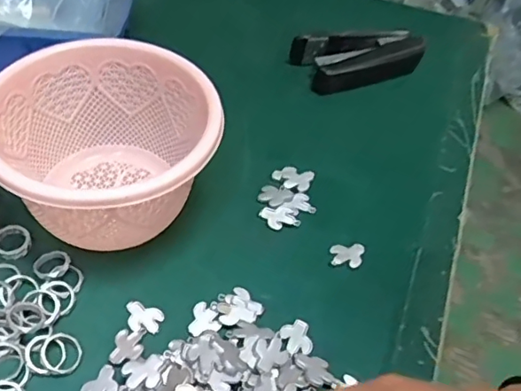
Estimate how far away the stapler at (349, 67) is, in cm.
50.0
